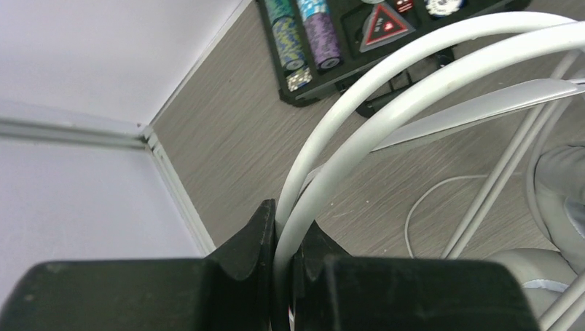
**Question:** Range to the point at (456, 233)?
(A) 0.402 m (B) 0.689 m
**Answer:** A

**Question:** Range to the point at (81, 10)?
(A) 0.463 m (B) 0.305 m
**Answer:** A

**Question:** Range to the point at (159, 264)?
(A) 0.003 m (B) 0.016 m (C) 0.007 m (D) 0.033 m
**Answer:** D

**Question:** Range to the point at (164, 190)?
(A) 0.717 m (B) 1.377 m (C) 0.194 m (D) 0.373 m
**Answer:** A

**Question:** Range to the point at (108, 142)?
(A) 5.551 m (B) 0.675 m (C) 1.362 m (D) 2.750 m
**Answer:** B

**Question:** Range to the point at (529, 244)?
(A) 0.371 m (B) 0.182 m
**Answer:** A

